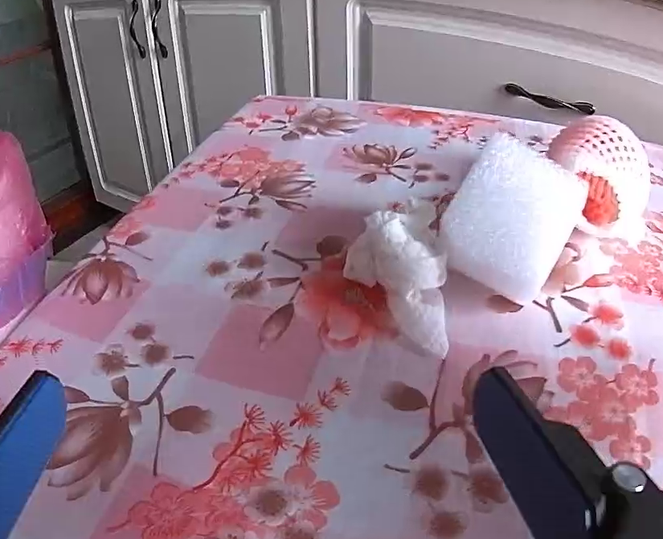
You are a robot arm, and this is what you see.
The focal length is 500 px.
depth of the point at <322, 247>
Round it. 0.31 m.
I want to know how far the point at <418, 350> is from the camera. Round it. 0.25 m.
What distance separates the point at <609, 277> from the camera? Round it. 0.29 m.
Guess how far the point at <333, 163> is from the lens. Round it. 0.41 m.
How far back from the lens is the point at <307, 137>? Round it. 0.45 m.
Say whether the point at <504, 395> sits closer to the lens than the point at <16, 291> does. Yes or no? Yes.
